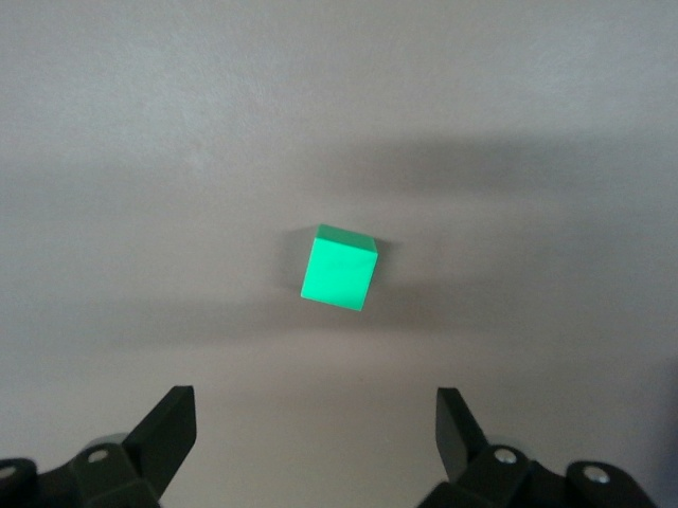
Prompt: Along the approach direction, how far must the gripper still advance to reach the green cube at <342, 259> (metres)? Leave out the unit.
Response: 0.054

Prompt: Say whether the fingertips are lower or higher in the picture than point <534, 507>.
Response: higher

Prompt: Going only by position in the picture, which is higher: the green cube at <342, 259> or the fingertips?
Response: the green cube at <342, 259>

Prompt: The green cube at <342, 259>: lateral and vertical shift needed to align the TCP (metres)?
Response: right: 0.010 and up: 0.057

